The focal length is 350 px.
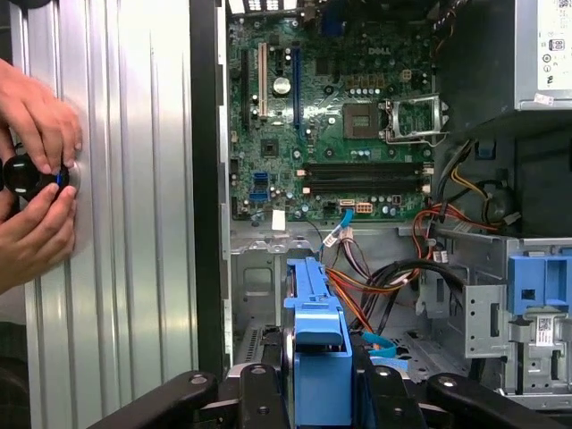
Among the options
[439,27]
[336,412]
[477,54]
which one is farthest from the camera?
[439,27]

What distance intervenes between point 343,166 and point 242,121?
0.433ft

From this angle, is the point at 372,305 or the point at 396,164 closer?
the point at 372,305

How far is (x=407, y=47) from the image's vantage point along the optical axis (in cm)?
41.8

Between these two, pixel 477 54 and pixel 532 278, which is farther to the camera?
pixel 477 54

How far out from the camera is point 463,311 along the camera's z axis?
29.0cm

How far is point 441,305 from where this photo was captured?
390mm

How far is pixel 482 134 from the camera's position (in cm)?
38.4

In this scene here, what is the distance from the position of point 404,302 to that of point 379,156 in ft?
0.610

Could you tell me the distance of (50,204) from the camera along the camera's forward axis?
0.404m

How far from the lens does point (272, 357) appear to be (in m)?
0.124

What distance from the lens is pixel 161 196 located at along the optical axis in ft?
1.460

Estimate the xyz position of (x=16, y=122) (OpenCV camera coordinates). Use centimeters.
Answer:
(-27.8, -9.9, 36.0)

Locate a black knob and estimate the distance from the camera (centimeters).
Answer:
(22, 174), 39.5 centimeters

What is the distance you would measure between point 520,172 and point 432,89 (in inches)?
5.82

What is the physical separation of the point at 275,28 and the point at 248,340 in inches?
14.43

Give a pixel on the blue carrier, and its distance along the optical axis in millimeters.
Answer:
[317, 340], 124 millimeters

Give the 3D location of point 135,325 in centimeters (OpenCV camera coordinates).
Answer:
(-19.3, 13.7, 45.1)

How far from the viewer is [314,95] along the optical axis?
0.423 meters
